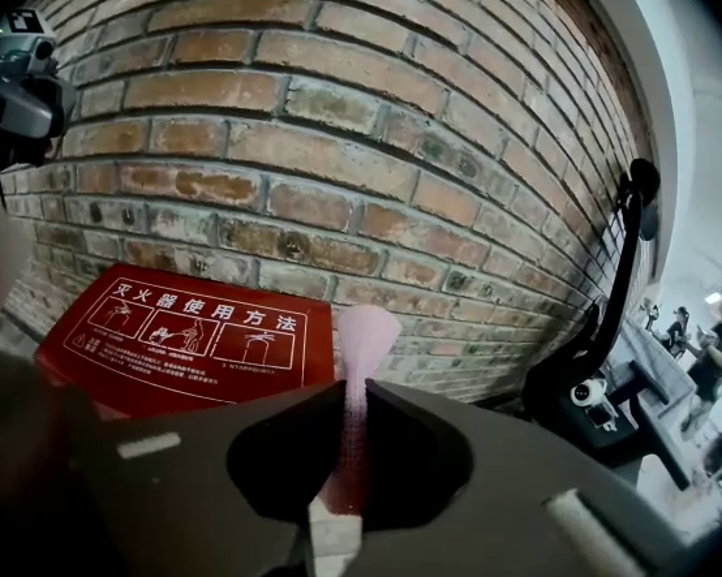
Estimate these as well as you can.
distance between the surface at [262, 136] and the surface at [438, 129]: 22.0 centimeters
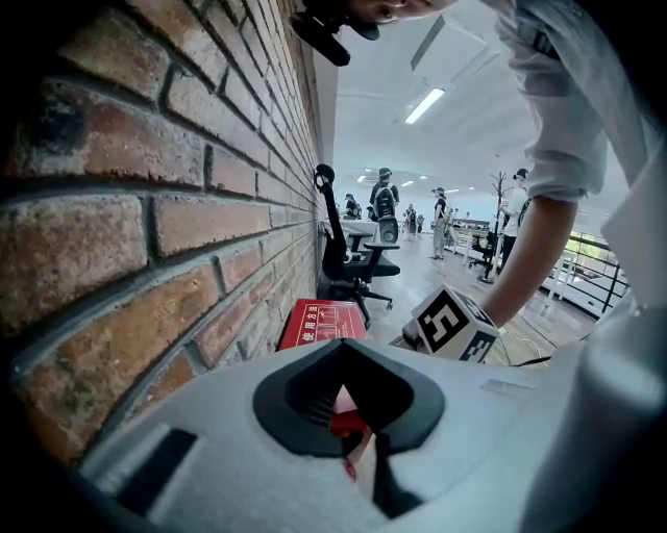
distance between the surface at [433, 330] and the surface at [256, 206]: 31.4 centimeters
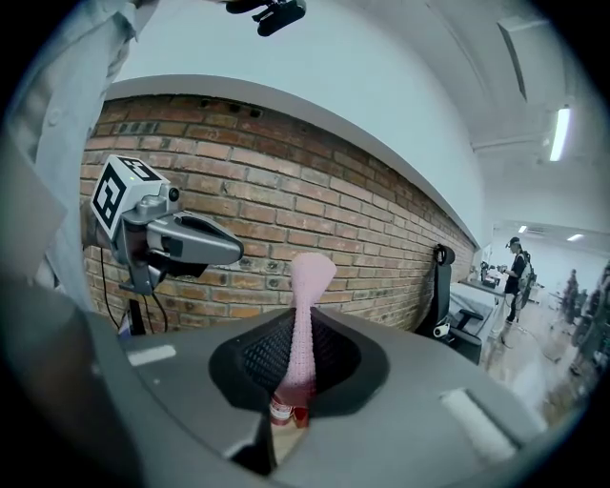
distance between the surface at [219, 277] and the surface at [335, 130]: 66.4 centimeters
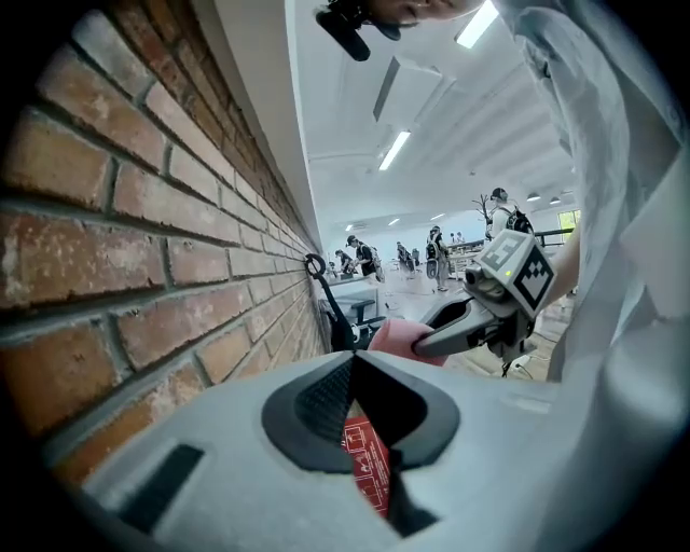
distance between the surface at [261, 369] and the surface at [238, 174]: 41.0 centimeters
